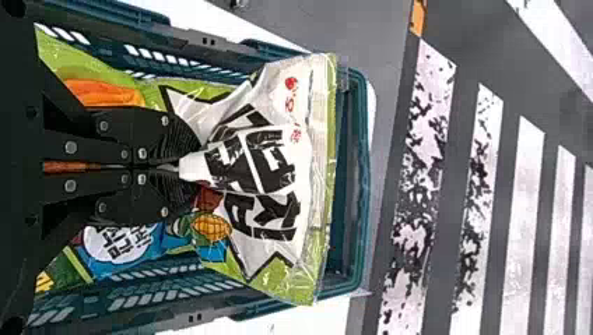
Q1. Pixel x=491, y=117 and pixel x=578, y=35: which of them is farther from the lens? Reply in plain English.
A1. Of pixel x=491, y=117 and pixel x=578, y=35, the more remote from the camera is pixel x=578, y=35.

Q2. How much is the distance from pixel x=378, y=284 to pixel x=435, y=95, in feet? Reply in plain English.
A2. A string stretched from pixel x=378, y=284 to pixel x=435, y=95 would measure 3.9 feet.

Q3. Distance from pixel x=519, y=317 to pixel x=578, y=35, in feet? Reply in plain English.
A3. From pixel x=578, y=35 to pixel x=519, y=317 it is 10.4 feet.

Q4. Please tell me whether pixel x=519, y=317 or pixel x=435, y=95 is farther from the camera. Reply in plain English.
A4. Comparing pixel x=435, y=95 and pixel x=519, y=317, the more distant object is pixel x=519, y=317.

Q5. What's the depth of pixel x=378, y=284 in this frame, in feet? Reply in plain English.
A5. The distance between the lens and pixel x=378, y=284 is 5.3 feet.

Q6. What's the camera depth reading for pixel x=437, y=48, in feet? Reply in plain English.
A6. The depth of pixel x=437, y=48 is 6.3 feet.

